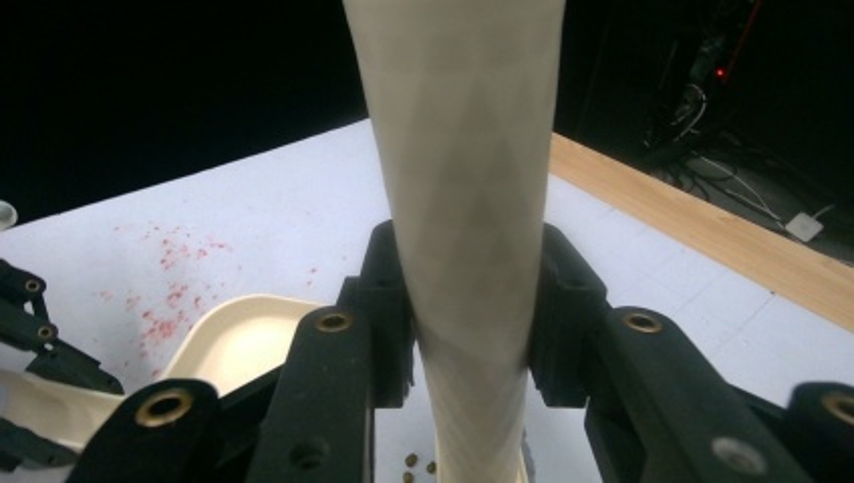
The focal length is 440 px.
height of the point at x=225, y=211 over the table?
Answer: 0 cm
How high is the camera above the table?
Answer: 21 cm
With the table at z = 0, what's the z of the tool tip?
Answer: 13 cm
